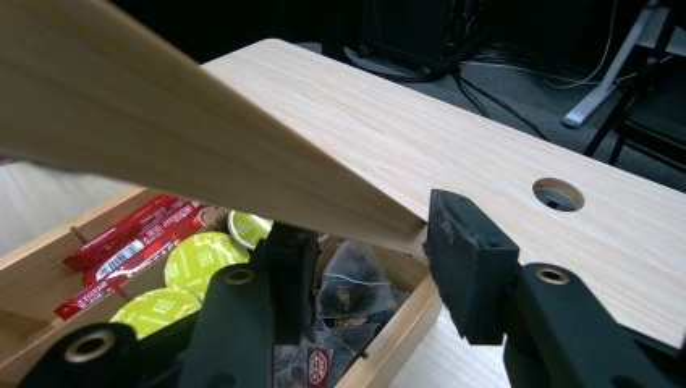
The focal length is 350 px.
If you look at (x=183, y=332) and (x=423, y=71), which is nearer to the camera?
(x=183, y=332)

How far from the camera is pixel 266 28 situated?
1.466 metres

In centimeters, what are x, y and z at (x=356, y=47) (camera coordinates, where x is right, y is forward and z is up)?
(8.0, 185.2, 78.0)

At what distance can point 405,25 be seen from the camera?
1.648 m

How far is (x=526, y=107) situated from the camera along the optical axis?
1.609 meters

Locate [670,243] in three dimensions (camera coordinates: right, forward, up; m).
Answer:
(0.300, 0.317, -0.044)

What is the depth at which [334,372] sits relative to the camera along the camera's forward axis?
0.604 feet

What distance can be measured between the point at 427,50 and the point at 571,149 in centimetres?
77.3

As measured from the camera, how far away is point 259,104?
19.43 inches

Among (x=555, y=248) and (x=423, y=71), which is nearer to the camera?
(x=555, y=248)

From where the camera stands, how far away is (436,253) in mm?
96

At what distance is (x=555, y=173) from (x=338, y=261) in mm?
296

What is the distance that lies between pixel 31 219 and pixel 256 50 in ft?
1.380

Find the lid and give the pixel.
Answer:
(164, 136)

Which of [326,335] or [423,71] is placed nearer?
[326,335]

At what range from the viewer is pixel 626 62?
1.562 metres

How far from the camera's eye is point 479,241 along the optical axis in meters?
0.073

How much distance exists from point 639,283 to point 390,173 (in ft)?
0.784
